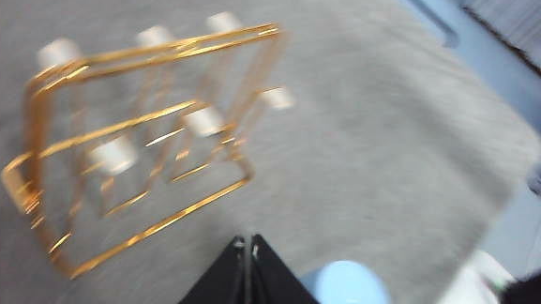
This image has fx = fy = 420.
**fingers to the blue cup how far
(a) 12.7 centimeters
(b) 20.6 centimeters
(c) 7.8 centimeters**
b

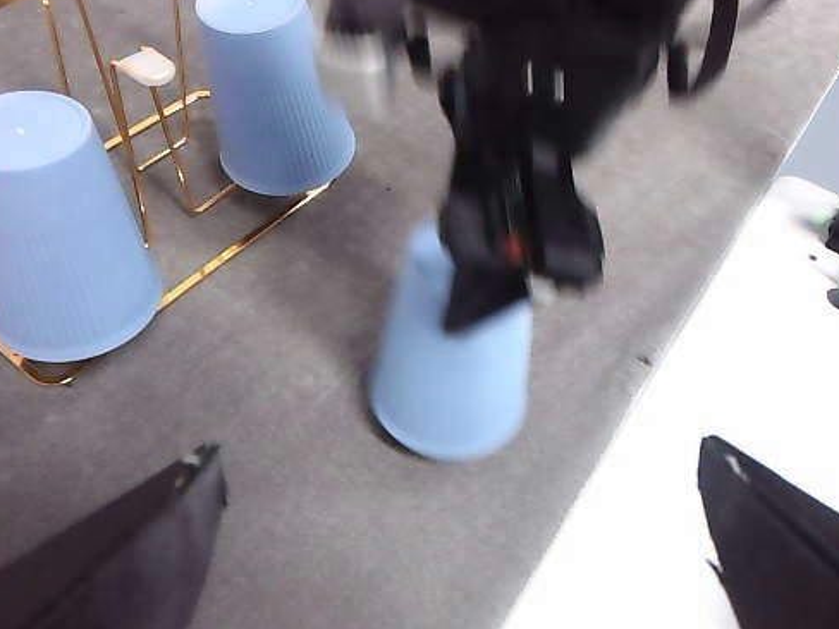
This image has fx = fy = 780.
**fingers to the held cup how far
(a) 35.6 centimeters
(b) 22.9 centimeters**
b

